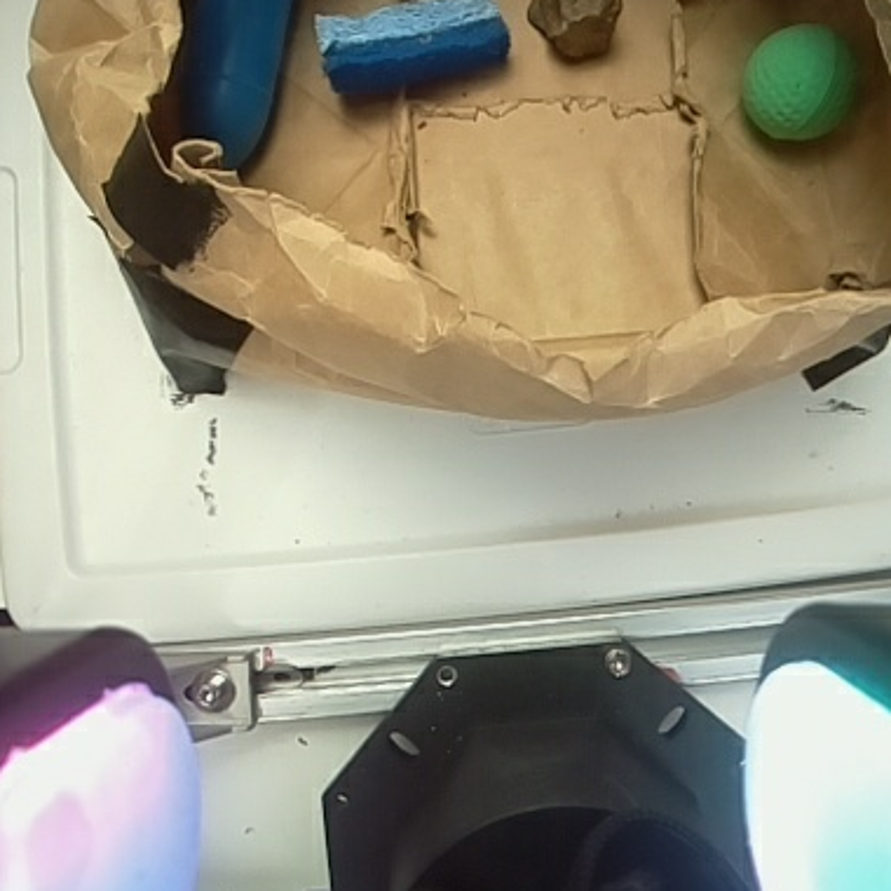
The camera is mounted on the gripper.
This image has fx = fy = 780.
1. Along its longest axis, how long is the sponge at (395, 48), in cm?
6.6 cm
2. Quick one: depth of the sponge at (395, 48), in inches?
10.3 in
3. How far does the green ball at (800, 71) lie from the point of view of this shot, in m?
0.257 m
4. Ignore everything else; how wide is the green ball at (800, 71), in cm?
3.8 cm
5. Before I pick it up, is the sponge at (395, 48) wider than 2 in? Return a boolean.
false
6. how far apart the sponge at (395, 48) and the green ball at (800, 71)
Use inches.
5.5 in
